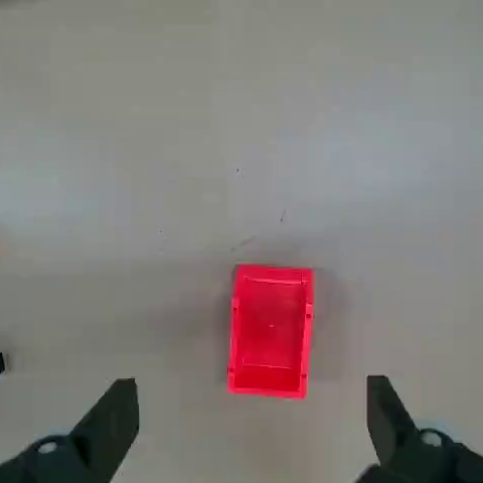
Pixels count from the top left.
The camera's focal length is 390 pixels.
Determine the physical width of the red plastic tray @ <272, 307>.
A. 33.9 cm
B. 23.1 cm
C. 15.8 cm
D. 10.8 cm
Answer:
D
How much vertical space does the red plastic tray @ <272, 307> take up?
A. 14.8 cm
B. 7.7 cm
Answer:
B
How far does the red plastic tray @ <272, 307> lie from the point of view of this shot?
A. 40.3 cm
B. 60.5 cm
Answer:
B
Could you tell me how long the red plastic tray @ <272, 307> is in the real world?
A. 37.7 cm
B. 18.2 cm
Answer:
B
